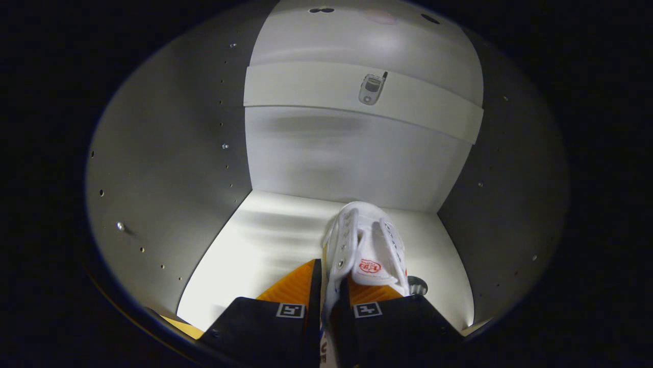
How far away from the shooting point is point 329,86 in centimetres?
16.5

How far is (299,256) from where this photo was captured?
0.17 meters

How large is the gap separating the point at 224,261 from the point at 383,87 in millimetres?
299

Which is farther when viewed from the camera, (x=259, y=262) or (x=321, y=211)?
(x=321, y=211)

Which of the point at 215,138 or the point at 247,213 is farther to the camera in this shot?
the point at 247,213

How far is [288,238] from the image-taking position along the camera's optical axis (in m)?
0.19

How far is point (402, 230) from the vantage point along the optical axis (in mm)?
233

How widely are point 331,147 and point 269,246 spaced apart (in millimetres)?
162

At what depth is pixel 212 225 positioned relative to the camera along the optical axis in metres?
0.16

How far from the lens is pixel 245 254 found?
6.26 inches

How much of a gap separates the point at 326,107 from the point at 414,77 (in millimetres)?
127

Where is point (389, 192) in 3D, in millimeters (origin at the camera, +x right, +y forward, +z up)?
(94, 256, -4)

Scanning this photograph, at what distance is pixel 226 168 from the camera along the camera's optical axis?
18.2 centimetres

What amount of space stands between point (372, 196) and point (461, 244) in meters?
0.18

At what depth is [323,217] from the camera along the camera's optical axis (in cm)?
23.5

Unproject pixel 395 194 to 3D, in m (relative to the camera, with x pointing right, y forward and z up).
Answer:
(0.104, 0.258, -0.008)

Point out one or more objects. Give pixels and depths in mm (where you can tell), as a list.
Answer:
- white lace-up shoe [364, 245]
- small grey flip phone [371, 88]: 163 mm
- white shelf [306, 84]: 163 mm
- open white shoe cabinet [168, 168]

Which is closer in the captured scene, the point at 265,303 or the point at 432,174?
the point at 265,303
